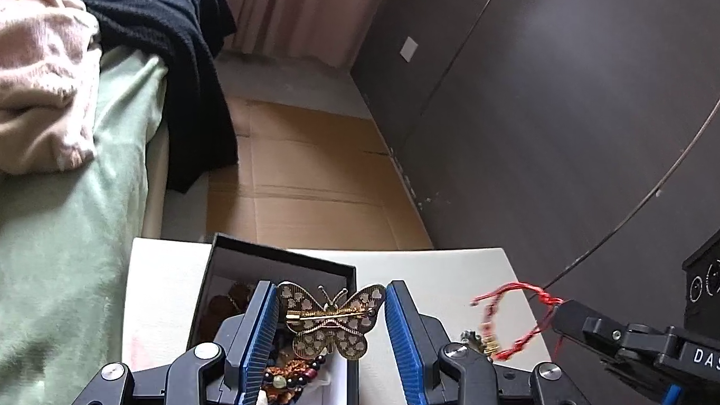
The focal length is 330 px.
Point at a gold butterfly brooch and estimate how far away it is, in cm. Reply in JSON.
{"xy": [337, 322], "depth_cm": 11.5}
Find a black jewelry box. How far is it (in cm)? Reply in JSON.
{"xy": [237, 261], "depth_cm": 22.0}
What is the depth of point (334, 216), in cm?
93.3
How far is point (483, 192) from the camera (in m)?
0.826
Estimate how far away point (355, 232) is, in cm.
92.2
